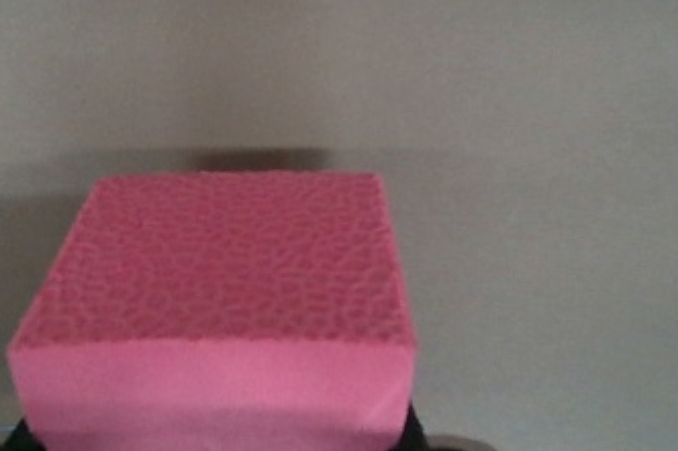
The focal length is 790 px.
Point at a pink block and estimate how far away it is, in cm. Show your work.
Location: (213, 347)
Endpoints: (17, 387), (409, 387)
Size in the image = 409 - 17 = 392 px
Actual size ≈ 5.9 cm
Depth = focal length × actual size / size in the image = 790 × 5.9 / 392 = 11.9 cm
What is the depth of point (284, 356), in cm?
11.8
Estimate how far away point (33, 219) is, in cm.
19.5
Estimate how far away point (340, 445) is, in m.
0.122
